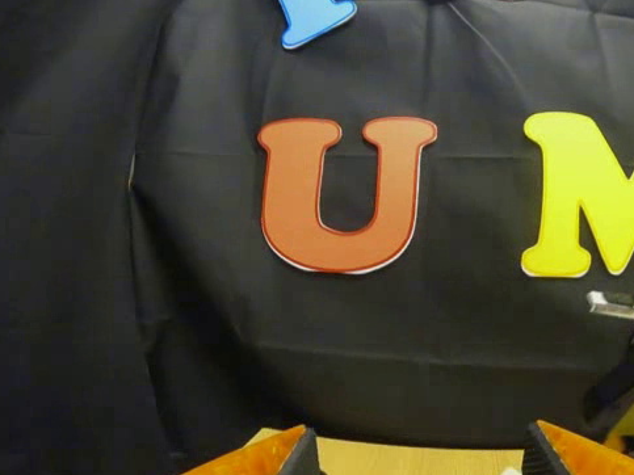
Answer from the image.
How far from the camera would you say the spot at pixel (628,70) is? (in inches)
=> Around 20 in.
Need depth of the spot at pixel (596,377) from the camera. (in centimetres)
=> The spot at pixel (596,377) sits about 52 cm away.
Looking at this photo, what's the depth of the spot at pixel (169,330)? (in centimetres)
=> 77 cm, roughly.
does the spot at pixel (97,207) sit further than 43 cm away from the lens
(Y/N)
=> Y
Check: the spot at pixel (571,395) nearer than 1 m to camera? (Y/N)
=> Y
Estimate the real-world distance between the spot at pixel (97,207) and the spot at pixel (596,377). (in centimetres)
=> 93 cm
